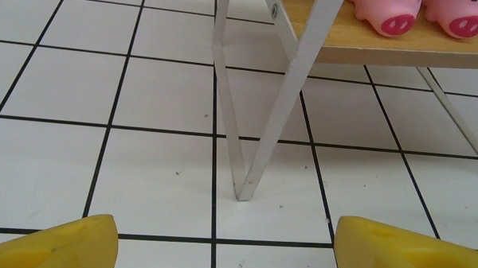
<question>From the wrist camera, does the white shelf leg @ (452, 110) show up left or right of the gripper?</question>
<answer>Hmm, right.</answer>
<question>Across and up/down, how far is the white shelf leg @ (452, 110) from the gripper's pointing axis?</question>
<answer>It's 0.282 meters right and 0.093 meters down.</answer>
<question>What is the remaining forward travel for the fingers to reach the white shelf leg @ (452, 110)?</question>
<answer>Around 0.281 meters forward.</answer>
